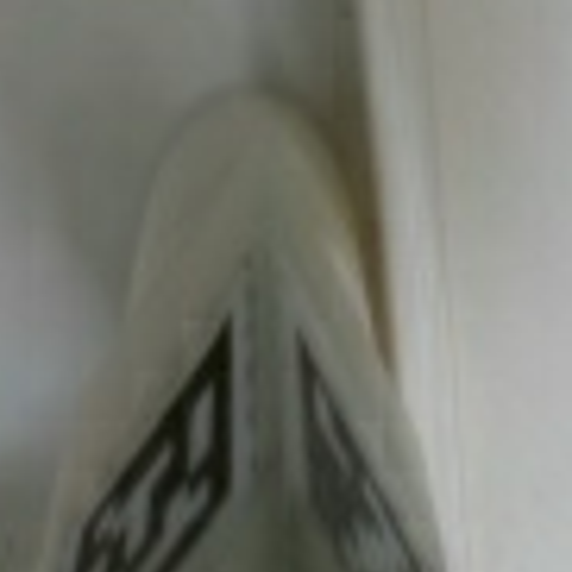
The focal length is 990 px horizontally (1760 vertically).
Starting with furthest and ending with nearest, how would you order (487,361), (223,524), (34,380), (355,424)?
(34,380), (487,361), (355,424), (223,524)

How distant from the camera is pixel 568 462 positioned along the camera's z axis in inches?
5.01

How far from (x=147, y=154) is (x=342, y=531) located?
2.75 inches

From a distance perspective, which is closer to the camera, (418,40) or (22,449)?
(418,40)

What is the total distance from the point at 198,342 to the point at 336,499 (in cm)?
2.1

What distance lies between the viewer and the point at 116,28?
0.455 ft

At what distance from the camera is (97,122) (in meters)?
0.141

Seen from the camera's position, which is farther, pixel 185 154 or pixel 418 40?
pixel 185 154

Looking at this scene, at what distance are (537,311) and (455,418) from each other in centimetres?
1.3

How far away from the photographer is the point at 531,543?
13.0 centimetres

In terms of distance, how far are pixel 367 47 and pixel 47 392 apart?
62mm

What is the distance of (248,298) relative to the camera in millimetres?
99

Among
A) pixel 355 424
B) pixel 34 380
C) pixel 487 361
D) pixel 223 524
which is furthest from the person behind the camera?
pixel 34 380

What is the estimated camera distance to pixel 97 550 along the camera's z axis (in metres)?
0.091

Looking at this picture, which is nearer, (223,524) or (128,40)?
(223,524)

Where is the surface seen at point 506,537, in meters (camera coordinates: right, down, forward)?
(0.029, 0.018, 0.129)

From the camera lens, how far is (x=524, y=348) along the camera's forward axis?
0.405 ft

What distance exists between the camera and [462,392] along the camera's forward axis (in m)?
0.125

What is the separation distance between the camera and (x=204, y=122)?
0.141m

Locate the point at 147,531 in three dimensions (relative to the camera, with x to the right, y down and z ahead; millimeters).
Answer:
(-12, 12, 88)

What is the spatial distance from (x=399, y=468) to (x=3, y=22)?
0.067 meters

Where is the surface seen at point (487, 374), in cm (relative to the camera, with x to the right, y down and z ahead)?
(2.5, 0.6, 12.4)
